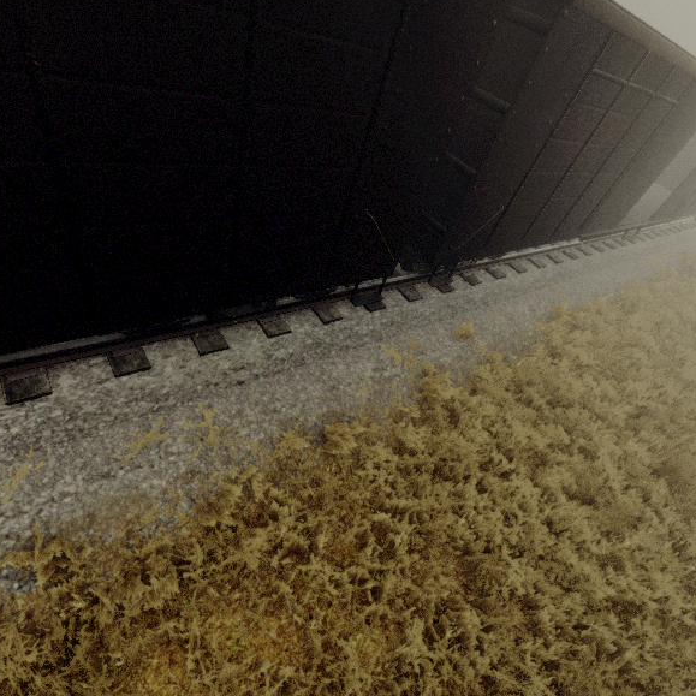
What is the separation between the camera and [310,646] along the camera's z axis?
3.88 meters

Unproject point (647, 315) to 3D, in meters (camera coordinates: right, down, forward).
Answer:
(8.40, -0.90, 10.70)

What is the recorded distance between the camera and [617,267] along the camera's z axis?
1289 cm

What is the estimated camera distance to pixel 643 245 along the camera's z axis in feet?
49.2

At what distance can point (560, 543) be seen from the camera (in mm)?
5076

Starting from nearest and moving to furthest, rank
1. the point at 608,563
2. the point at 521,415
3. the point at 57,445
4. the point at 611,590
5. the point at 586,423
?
the point at 57,445
the point at 611,590
the point at 608,563
the point at 521,415
the point at 586,423

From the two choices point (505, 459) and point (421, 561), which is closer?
point (421, 561)

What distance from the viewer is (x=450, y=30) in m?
3.62

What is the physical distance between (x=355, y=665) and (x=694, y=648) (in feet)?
14.1

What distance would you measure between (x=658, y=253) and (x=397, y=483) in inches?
637

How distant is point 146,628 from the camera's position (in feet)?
12.4

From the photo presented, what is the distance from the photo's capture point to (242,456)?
15.7 feet

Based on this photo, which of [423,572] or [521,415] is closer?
[423,572]

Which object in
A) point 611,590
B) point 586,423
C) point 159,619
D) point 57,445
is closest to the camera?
point 159,619

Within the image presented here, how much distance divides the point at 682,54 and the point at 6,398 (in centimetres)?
1077

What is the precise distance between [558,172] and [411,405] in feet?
15.9

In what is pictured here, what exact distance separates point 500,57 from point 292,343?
471 centimetres

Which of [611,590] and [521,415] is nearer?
[611,590]

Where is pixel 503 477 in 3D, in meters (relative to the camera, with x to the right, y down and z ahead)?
(2.52, 2.11, 6.20)

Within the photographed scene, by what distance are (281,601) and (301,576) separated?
1.08ft

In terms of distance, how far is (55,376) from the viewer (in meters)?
4.57

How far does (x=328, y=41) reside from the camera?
3079 mm

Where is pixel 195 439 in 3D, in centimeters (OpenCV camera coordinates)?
(-180, 109, 457)
